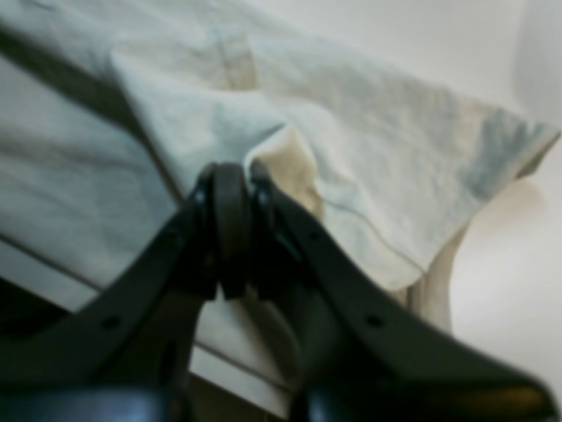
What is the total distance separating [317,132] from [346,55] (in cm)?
5.4

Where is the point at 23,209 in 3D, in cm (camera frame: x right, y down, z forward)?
(-16.6, -0.1, 18.8)

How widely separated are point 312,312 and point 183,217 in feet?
0.145

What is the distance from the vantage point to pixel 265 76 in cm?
21.3

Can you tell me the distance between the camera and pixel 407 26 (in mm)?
251

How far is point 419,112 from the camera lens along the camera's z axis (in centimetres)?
21.9

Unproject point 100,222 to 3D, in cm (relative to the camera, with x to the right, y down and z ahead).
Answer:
(-11.7, 0.7, 19.5)

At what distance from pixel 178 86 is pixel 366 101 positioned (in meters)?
0.121

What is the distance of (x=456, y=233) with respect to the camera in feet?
0.739

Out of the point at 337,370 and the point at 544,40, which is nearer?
the point at 337,370

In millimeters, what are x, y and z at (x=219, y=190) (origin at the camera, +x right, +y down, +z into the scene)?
(-19, -6, 96)

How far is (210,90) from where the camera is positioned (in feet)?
0.630

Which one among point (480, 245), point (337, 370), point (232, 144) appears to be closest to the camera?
point (337, 370)

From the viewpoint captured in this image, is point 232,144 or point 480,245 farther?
point 480,245

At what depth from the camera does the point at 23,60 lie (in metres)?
0.196

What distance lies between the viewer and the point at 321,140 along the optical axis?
214mm

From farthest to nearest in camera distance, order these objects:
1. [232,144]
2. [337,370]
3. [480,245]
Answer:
[480,245] > [232,144] > [337,370]

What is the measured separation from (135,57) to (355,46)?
154 millimetres

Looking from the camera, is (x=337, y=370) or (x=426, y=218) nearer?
(x=337, y=370)

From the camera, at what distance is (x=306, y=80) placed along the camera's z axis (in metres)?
0.215

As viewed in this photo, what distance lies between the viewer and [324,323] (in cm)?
6.7

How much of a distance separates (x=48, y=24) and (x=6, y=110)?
63mm

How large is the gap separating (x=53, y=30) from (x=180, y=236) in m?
0.207
